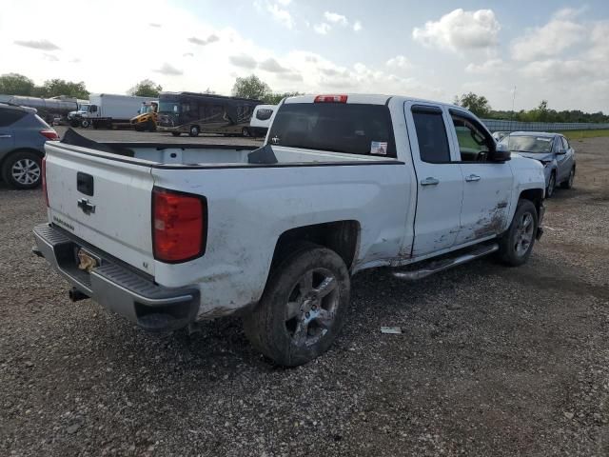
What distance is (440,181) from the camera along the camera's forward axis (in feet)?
13.5

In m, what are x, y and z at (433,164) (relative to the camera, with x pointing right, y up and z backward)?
(1.14, 0.57, -4.11)

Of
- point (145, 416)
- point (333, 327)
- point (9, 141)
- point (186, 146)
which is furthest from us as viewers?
point (9, 141)

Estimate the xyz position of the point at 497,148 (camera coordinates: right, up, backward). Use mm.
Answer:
(2057, 859, -4973)

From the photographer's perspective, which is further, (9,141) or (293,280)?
(9,141)

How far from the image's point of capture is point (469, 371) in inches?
133

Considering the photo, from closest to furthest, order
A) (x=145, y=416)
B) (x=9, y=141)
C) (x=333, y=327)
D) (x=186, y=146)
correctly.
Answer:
(x=145, y=416) → (x=333, y=327) → (x=186, y=146) → (x=9, y=141)

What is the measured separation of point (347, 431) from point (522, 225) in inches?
165

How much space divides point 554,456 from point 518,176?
141 inches

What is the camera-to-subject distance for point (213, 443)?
8.31 ft

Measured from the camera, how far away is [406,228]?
389 cm

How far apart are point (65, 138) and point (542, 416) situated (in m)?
3.88

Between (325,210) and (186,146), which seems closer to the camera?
(325,210)

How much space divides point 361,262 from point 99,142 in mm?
2310

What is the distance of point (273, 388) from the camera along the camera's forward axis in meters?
3.05

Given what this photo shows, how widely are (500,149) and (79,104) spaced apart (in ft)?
151

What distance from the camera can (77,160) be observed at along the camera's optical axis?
10.2 ft

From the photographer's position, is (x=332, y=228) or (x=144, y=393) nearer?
(x=144, y=393)

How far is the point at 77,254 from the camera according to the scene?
10.6 feet

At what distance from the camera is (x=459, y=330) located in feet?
13.2

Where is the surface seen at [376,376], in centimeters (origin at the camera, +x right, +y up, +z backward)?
(50, -103, -325)

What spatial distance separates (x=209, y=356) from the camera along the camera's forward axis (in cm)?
338

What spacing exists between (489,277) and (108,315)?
4.13m
